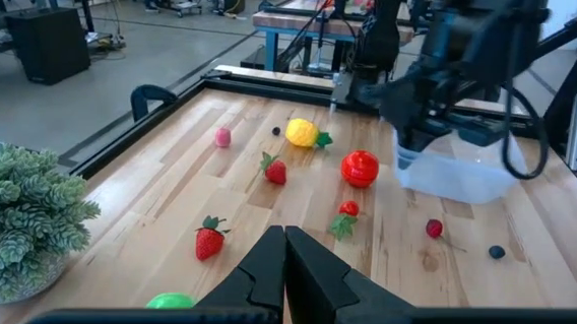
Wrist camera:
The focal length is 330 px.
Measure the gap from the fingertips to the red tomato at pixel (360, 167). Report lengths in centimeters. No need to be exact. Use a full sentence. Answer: The straight-line distance between the gripper tips and the red tomato at pixel (360, 167) is 39 centimeters.
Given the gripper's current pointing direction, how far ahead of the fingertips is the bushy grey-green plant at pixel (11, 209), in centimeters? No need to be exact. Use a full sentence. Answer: For the fingertips to be even with the bushy grey-green plant at pixel (11, 209), the arm must advance 14 centimeters.
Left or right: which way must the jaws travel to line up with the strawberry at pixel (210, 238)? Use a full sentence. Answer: To grasp the strawberry at pixel (210, 238), the jaws have to slide left.
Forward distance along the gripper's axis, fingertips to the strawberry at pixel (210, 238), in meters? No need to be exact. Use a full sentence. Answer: The approach-axis offset between the TCP and the strawberry at pixel (210, 238) is 0.23 meters.
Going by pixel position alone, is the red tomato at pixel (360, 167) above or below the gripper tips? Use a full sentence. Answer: The red tomato at pixel (360, 167) appears above the gripper tips in the photo.
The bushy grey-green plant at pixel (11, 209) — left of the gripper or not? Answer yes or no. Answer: yes
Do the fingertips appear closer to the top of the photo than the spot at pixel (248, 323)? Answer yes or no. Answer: Yes.
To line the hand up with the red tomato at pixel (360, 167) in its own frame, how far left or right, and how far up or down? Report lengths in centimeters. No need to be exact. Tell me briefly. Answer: Go 13 centimeters right and 8 centimeters down.
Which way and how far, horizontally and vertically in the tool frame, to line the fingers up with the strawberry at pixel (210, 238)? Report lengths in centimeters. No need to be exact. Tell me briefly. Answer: Move 7 centimeters left and 12 centimeters down.
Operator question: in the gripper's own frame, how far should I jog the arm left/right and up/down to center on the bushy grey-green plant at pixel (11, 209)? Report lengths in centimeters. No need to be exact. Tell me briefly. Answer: It's 21 centimeters left and 5 centimeters down.
